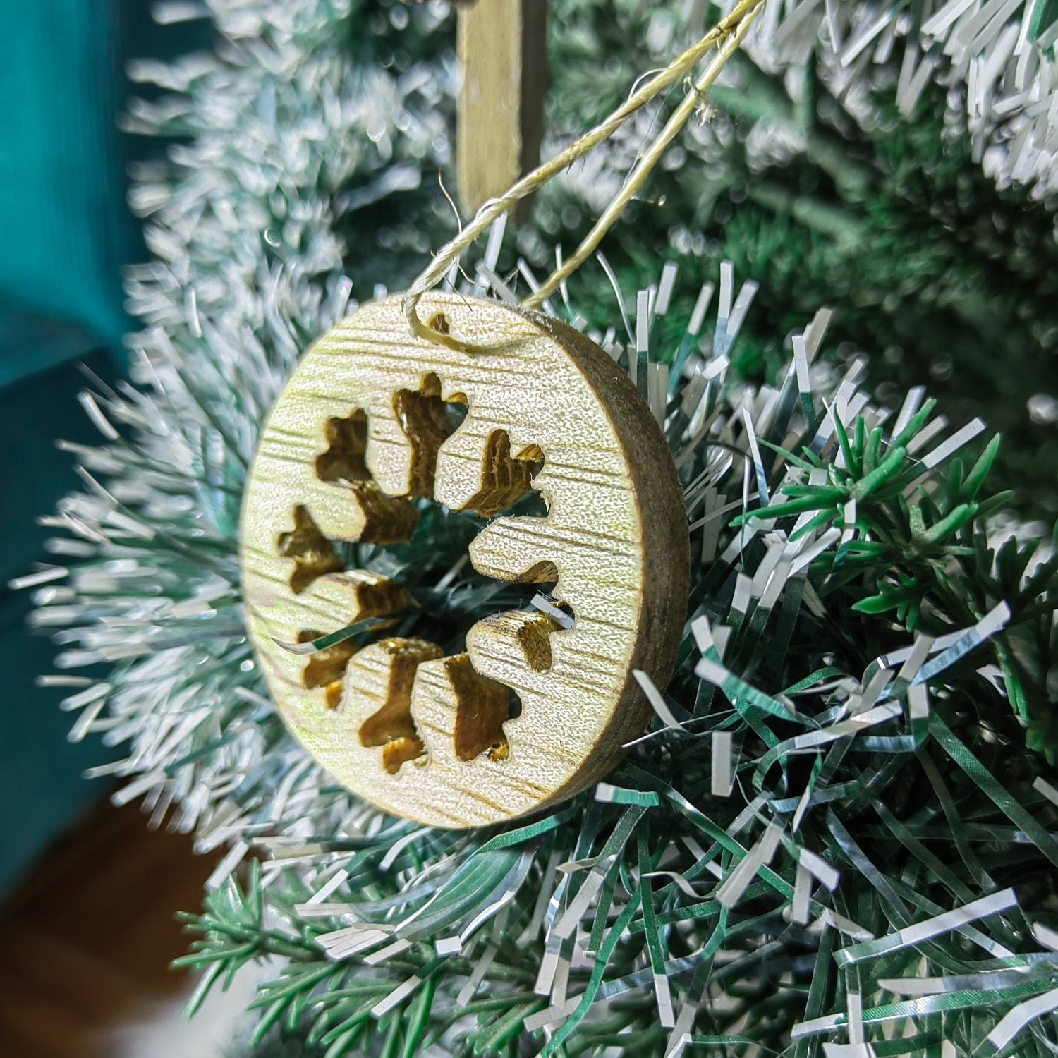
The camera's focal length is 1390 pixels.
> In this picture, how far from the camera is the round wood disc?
About 0.166 m from the camera.
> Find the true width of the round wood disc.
I'd put it at 0.064 m.
